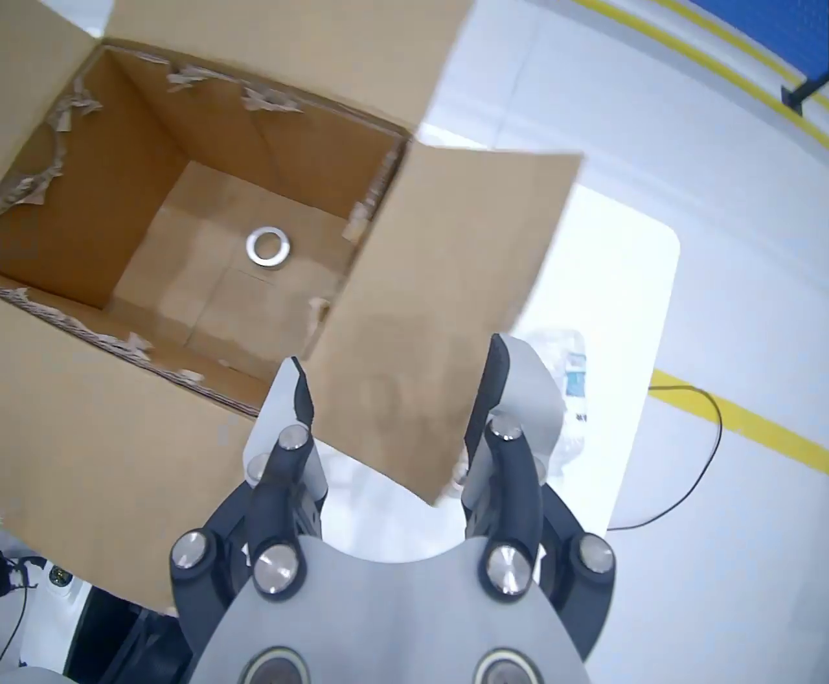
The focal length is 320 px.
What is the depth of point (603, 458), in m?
0.372
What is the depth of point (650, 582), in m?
0.919
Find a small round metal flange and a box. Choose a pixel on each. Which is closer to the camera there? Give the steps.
Small round metal flange: at (257, 234), depth ≈ 38.2 cm
Box: at (208, 122), depth ≈ 30.0 cm
Depths: 30.0 < 38.2
Closer: box
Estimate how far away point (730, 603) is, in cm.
92.5
